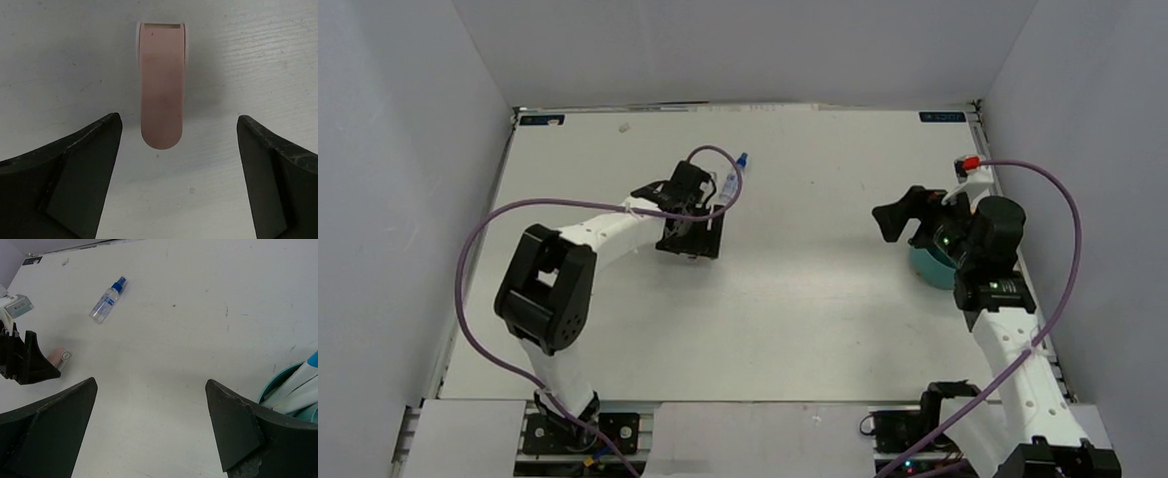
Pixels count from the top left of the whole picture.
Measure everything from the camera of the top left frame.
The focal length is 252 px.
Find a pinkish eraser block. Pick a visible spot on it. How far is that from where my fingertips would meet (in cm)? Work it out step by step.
Where the fingertips would meet: at (178, 120), depth ~ 14.9 cm
Pinkish eraser block: at (161, 89), depth ~ 12.6 cm
Forward = object depth - fingertip depth = 12.6 - 14.9 = -2.3 cm
Right of the fingertips ~ -0.7 cm
Down from the fingertips ~ -1.8 cm
Straight-line distance = sqrt(forward**2 + right**2 + down**2) = sqrt((-2.3)**2 + (-0.7)**2 + (-1.8)**2) = 3.0 cm
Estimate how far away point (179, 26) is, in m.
0.135
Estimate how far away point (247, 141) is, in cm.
12.5
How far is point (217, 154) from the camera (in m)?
0.192
